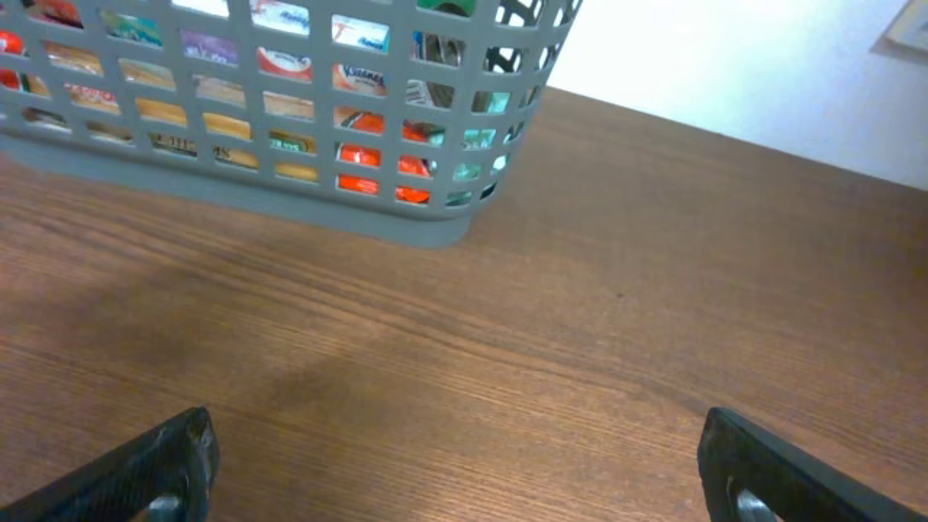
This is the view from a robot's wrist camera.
Tell me whether the hand should shift up or down, as the wrist camera sees it, to point at the basket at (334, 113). up
side-to-side offset of the basket from fingertips
Measure in m. left: 0.069 metres
Along the line the hand is pointing, how far ahead of the fingertips does the basket lie in m? approx. 0.190 metres
